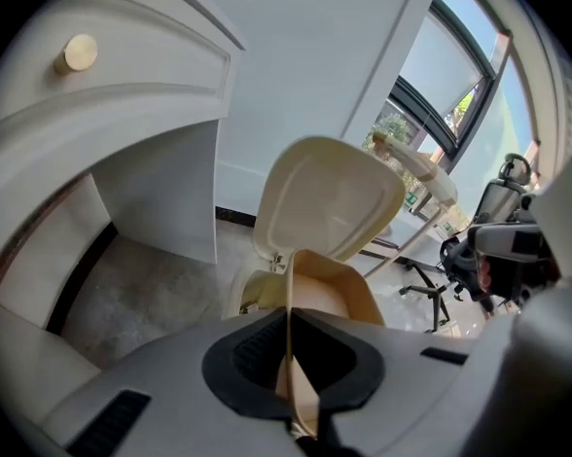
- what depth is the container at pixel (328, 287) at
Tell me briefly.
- Close to 179 mm.
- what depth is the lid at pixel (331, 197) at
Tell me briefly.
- Close to 182 mm.
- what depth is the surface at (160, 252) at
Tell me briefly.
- Close to 594 mm.
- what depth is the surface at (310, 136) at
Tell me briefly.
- Close to 123 mm.
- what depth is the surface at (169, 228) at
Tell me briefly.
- Close to 490 mm.
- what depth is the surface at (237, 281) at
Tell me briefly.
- Close to 237 mm.
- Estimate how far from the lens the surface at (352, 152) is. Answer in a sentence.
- Its depth is about 130 mm.
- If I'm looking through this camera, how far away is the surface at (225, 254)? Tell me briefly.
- About 717 mm from the camera.
